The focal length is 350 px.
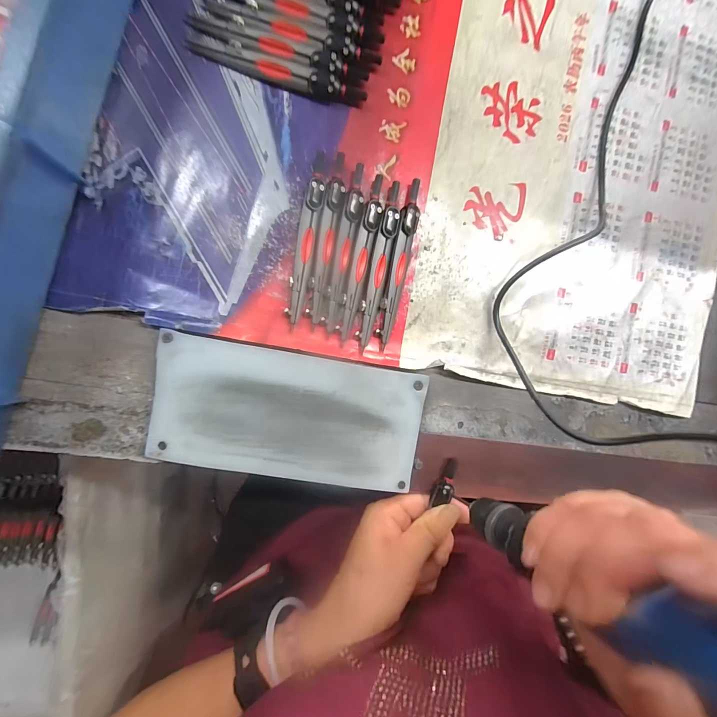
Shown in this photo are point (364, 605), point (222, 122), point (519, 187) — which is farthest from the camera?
point (519, 187)

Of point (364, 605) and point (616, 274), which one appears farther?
point (616, 274)

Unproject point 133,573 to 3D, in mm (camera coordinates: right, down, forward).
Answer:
(-346, 329, 544)

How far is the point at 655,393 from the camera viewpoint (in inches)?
12.34

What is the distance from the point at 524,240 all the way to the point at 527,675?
299mm

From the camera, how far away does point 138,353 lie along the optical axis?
257 millimetres

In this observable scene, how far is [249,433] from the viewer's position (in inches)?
10.28

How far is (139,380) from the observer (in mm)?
258

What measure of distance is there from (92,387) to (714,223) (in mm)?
534

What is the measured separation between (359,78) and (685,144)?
29.5 cm

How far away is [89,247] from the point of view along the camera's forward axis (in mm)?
250

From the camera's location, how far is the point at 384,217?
0.270 metres

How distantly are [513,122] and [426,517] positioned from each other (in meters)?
0.327

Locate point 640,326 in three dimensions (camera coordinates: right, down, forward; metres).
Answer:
(0.249, -0.028, 0.314)

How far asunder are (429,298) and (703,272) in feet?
0.850

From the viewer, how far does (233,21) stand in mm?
254

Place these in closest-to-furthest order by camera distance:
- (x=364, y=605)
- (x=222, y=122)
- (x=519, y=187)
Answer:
(x=364, y=605)
(x=222, y=122)
(x=519, y=187)

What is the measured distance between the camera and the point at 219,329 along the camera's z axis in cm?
26.1

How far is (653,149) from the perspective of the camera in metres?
0.311

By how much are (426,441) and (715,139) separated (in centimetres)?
37.6

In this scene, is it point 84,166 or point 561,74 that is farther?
point 561,74

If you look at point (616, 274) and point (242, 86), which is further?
point (616, 274)

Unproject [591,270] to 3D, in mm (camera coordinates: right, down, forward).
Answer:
(200, -75, 304)
